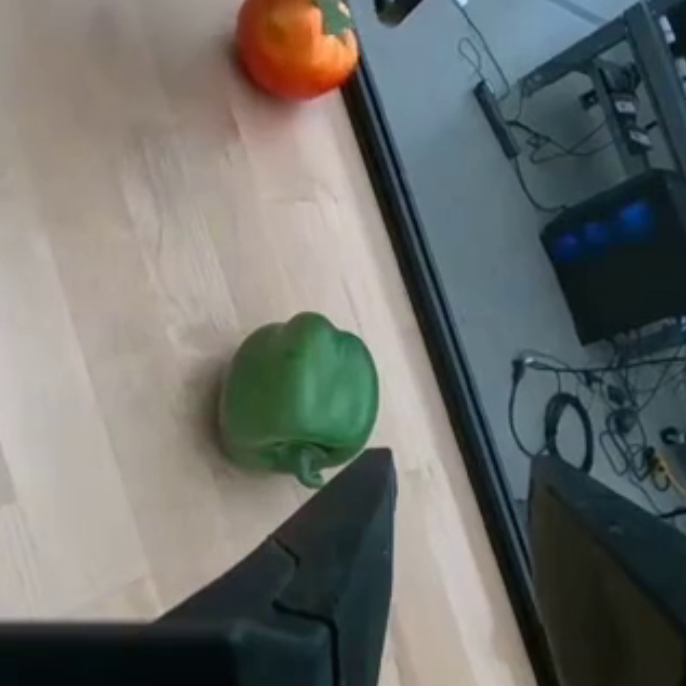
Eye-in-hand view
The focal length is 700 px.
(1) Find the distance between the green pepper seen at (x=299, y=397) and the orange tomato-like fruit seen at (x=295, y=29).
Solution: 24.5 cm.
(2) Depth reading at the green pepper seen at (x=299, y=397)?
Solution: 33.8 cm.
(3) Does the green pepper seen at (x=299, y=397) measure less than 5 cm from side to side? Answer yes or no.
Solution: No.
